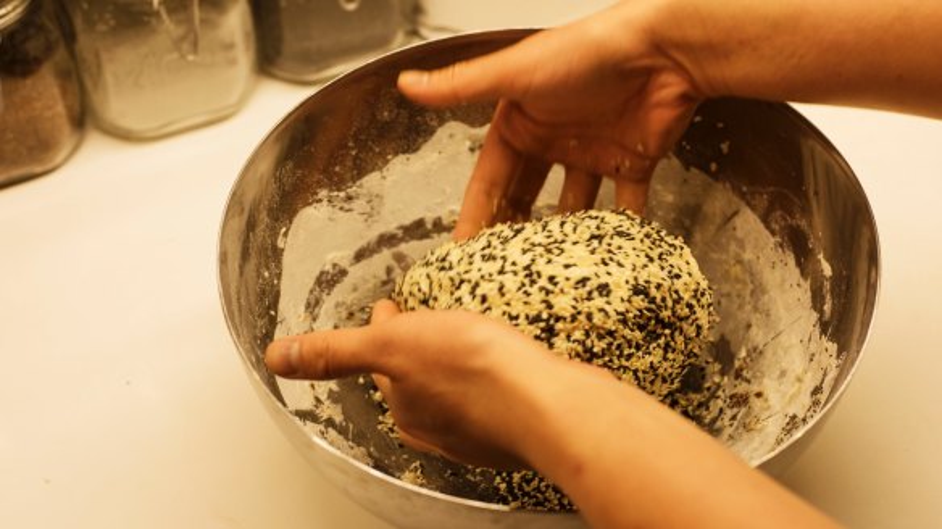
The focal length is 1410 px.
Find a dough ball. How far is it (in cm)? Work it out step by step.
Pixel: (579, 291)
Endpoints: (418, 262), (712, 320)
Span in pixels = √((712 − 418)² + (320 − 262)²) = 300 px
Physical span ≈ 13.2 cm
Distance = focal length × physical span / span in pixels = 1410 × 13.2 / 300 = 62.0 cm
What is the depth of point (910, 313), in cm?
71.0
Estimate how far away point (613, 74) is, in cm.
66.3
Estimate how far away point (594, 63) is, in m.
0.65
